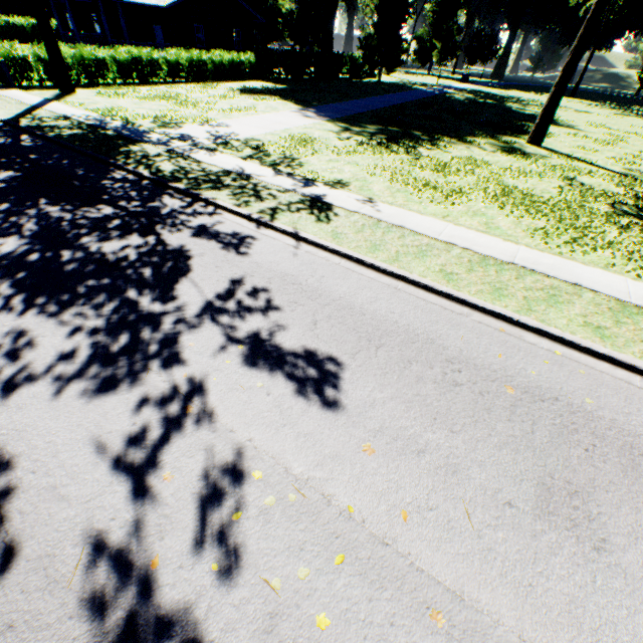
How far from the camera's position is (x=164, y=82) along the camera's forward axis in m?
24.5

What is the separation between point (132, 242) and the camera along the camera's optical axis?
6.76 meters

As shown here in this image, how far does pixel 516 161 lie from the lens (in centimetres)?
1500

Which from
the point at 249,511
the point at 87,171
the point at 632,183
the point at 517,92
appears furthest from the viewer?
the point at 517,92

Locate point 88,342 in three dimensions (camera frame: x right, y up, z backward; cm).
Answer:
(-334, -30, -461)

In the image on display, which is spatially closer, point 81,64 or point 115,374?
point 115,374

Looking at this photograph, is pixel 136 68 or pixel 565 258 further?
pixel 136 68

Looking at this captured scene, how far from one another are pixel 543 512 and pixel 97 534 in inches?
172

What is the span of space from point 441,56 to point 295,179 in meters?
49.3

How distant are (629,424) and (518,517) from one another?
7.94ft

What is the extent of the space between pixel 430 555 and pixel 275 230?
6782mm

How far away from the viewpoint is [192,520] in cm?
306

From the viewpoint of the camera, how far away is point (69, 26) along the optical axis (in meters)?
35.9

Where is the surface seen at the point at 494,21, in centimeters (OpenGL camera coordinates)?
(4046, 7002, -7506)

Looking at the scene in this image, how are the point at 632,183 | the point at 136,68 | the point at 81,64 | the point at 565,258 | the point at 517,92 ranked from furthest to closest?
1. the point at 517,92
2. the point at 136,68
3. the point at 81,64
4. the point at 632,183
5. the point at 565,258

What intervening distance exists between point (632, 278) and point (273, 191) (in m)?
9.04

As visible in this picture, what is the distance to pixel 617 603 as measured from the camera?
2.85 m

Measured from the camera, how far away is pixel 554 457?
12.7 ft

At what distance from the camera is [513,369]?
492 centimetres

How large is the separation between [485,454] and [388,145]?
15263 millimetres

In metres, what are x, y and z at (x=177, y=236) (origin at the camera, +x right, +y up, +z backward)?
(-3.20, 1.88, -7.12)

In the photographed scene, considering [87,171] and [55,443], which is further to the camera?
[87,171]

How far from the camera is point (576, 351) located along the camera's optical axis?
537cm
